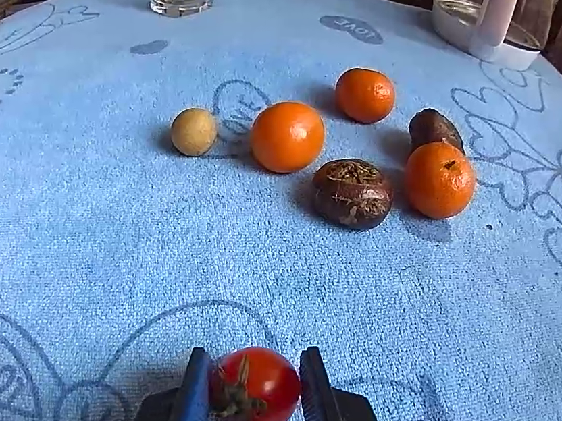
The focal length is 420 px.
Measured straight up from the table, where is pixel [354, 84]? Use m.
0.024 m
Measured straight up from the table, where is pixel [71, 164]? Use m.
0.000 m
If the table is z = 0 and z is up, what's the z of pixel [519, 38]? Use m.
0.045 m
